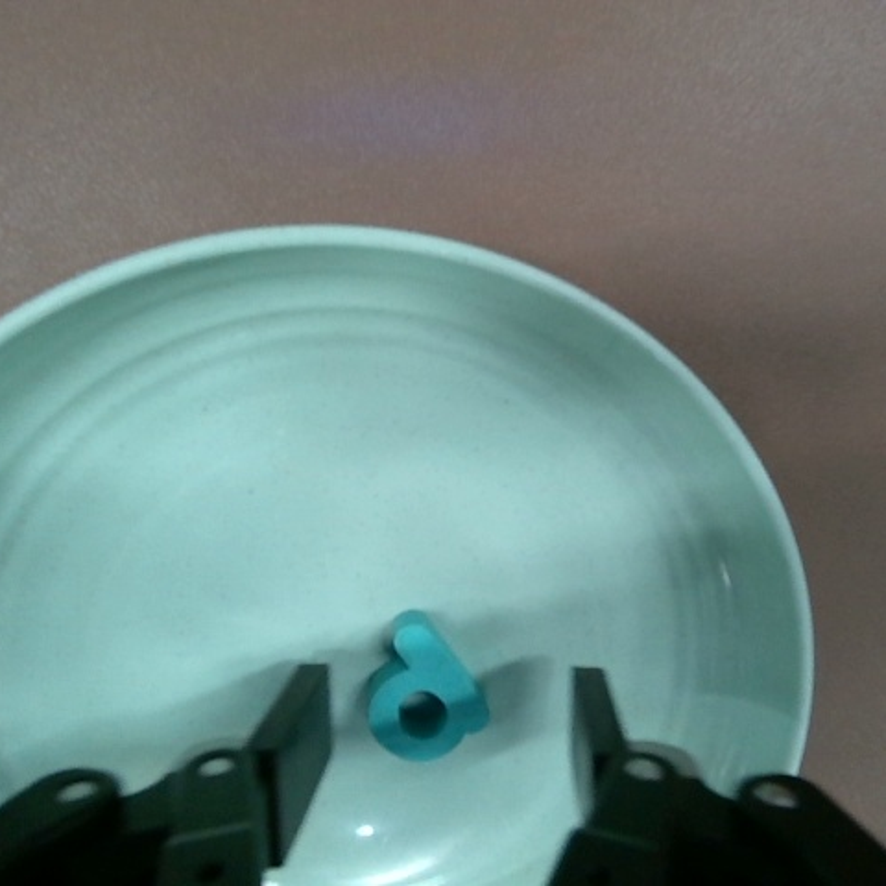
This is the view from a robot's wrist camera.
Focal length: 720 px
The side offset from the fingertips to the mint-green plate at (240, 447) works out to 4.3 cm left.
